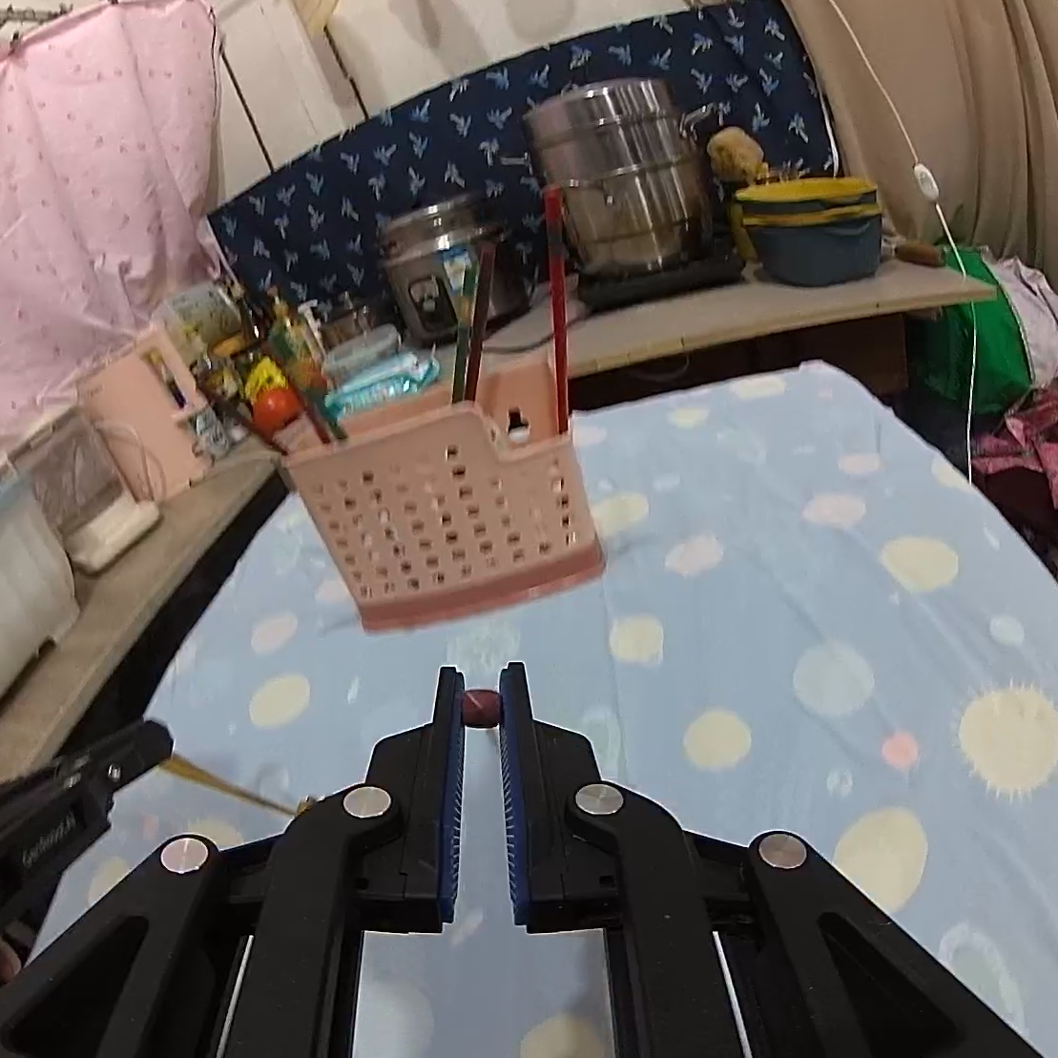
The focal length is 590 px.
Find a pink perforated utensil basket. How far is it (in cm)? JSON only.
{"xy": [440, 512], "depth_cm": 38.2}
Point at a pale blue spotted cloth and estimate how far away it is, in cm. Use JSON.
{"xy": [816, 641], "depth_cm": 28.8}
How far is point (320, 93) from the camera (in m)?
1.103
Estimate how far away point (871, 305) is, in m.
0.610
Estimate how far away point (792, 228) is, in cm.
66.1
